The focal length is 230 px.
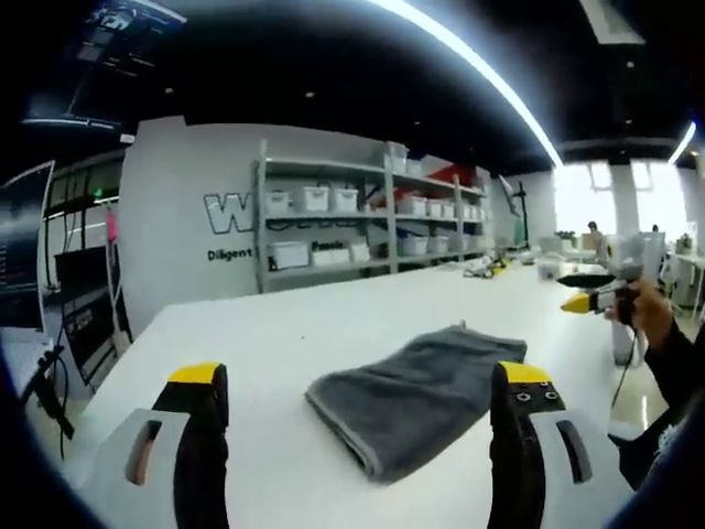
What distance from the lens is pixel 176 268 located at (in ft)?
7.010

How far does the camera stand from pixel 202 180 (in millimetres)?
2254

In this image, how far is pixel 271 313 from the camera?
2.433ft

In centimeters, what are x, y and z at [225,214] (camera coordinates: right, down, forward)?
(-159.6, -59.3, 247.5)

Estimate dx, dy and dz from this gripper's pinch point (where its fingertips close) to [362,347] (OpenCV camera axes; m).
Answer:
(0.016, 0.129, 0.350)

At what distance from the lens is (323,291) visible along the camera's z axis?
106.5 cm

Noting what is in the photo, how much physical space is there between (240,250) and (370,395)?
2.767 m

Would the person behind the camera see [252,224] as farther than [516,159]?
No

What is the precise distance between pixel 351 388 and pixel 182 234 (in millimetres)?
2821

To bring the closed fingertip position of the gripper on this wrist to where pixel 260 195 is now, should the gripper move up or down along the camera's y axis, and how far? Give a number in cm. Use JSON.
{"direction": "up", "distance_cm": 70.3}

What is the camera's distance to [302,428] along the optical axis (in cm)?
23.3

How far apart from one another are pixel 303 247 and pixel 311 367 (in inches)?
91.67

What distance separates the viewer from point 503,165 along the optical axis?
4.665 meters

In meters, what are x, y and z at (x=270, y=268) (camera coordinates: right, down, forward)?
(-0.979, 0.059, 2.530)

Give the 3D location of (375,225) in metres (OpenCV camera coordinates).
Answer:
(0.285, -0.583, 3.568)

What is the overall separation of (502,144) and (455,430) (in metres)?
5.183

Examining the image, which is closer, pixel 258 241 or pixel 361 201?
pixel 258 241

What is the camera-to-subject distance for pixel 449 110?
272.5 cm

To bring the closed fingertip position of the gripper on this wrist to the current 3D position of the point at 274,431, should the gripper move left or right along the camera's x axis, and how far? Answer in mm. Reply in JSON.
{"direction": "left", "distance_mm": 99}

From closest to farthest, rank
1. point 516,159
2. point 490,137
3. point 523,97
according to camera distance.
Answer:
point 523,97
point 490,137
point 516,159

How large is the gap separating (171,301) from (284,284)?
1504 millimetres

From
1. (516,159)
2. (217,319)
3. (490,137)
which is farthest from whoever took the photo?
(516,159)

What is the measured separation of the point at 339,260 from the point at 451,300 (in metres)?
2.208

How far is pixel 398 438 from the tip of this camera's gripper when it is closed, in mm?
151

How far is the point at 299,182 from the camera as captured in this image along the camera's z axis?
2.885 meters

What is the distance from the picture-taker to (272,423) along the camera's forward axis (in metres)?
0.236

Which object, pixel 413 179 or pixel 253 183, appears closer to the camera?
pixel 253 183
